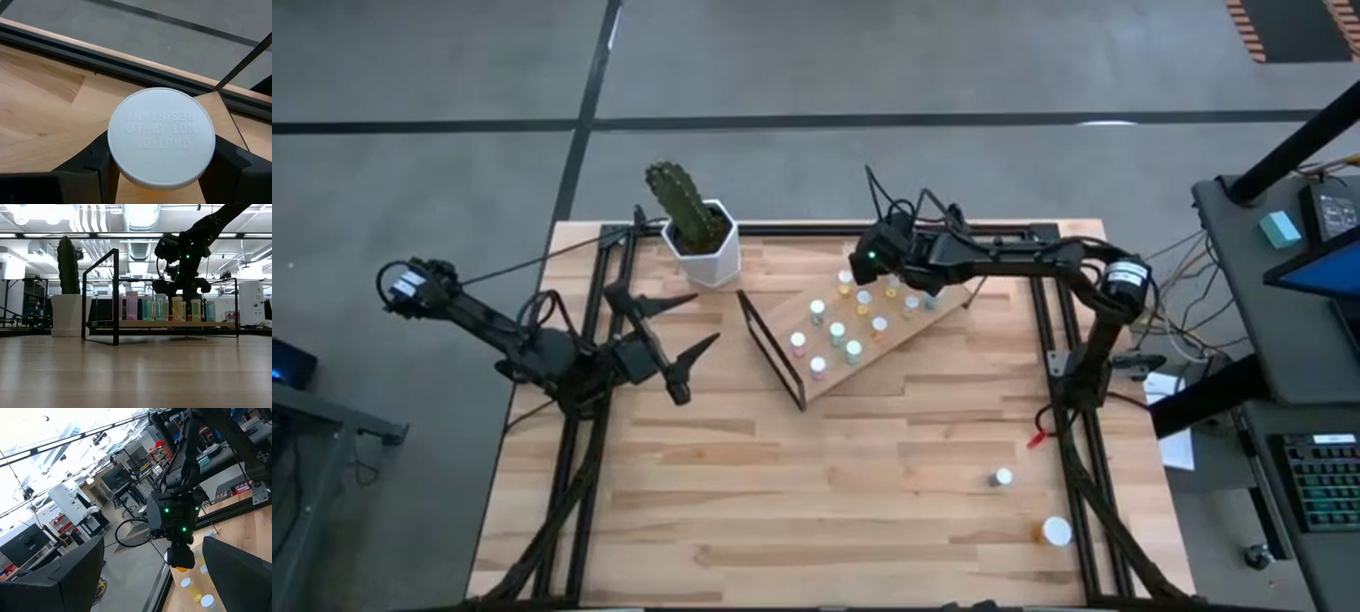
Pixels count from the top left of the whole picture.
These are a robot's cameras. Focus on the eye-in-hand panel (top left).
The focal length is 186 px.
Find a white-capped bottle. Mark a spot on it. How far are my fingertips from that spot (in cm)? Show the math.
Where the fingertips would meet: pixel (159, 133), depth ≈ 10.9 cm
White-capped bottle: pixel (161, 138), depth ≈ 7.2 cm
Forward = object depth − fingertip depth = 7.2 − 10.9 = -3.7 cm
Right of the fingertips ≈ -0.3 cm
Down from the fingertips ≈ -0.5 cm
Distance = √(forward² + right² + down²) = √((-3.7)² + (-0.3)² + (-0.5)²) = 3.7 cm
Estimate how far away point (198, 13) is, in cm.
159.7
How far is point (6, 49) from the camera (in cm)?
23.5
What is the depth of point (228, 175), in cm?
6.8
